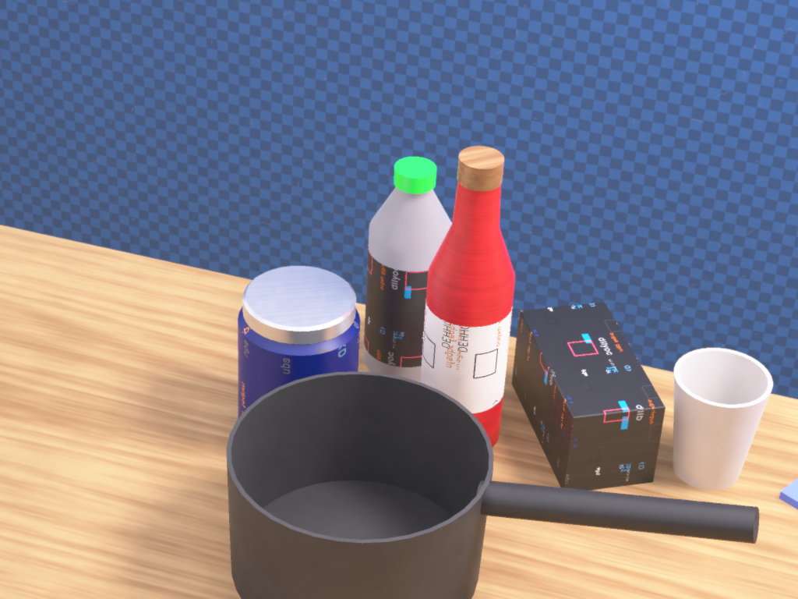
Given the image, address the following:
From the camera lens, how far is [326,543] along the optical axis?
109.4 cm

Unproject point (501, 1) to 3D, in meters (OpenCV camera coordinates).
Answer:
(0.093, -0.271, 1.664)

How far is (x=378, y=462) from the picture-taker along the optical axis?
1.267 metres

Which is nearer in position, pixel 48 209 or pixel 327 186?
pixel 327 186

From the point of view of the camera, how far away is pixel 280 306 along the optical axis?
49.44 inches

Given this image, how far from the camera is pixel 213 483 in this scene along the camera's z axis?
4.179 feet

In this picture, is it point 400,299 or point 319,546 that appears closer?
point 319,546

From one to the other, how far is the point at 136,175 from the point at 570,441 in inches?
30.87

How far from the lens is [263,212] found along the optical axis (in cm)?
187.3

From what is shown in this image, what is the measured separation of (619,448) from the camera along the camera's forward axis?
126.9 centimetres

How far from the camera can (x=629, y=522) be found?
110.7 centimetres

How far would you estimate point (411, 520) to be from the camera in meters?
1.246

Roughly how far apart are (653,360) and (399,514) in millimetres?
635

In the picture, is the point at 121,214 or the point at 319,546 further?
the point at 121,214

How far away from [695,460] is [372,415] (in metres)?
0.231

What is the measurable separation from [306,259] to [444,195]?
7.05 inches

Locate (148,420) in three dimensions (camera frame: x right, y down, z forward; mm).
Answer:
(-182, 88, 1327)
